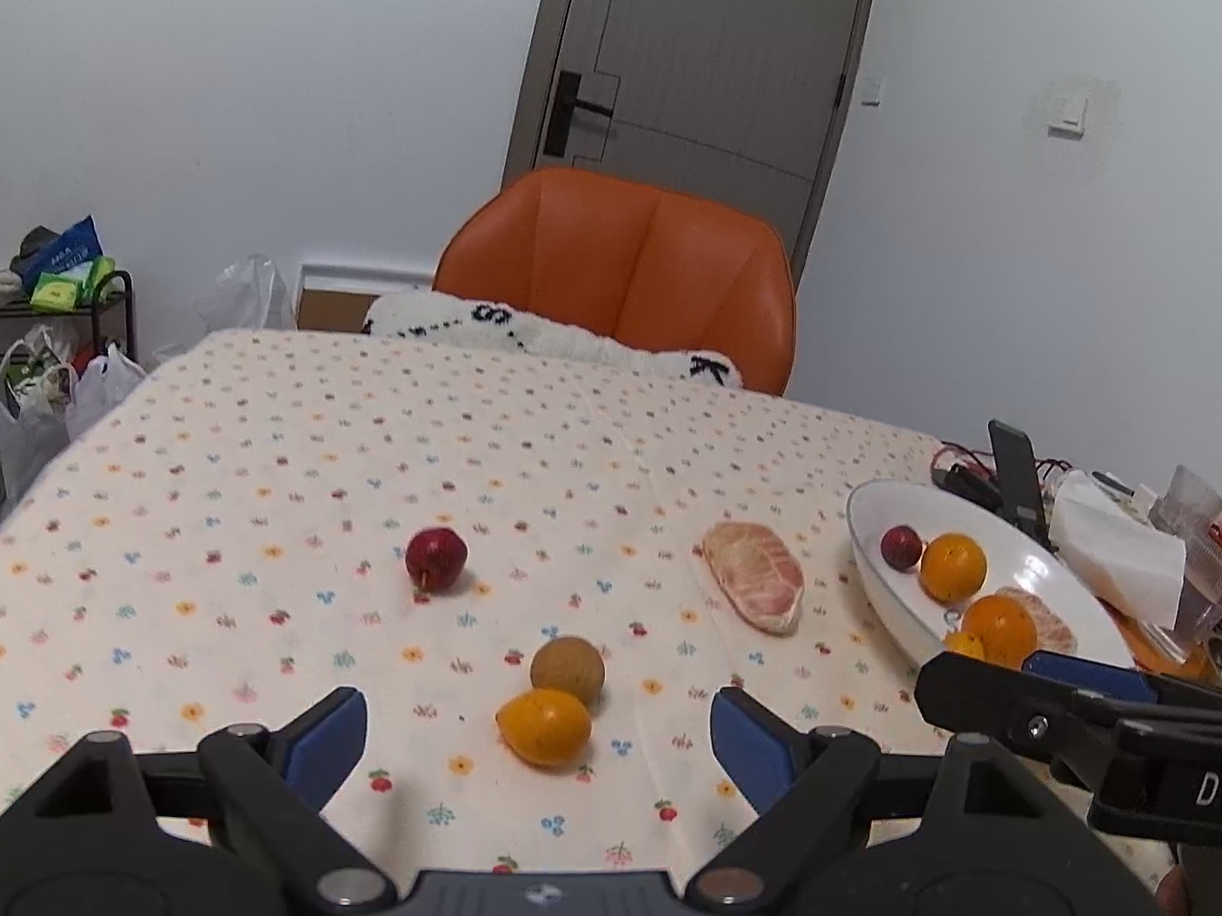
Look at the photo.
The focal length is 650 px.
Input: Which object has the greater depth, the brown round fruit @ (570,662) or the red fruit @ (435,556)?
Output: the red fruit
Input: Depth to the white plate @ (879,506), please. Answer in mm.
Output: approx. 338 millimeters
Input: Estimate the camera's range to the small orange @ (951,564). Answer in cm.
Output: approx. 29.8 centimeters
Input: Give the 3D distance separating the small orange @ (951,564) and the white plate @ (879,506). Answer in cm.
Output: approx. 5.8 centimeters
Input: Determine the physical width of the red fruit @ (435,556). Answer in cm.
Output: approx. 2.4 centimeters
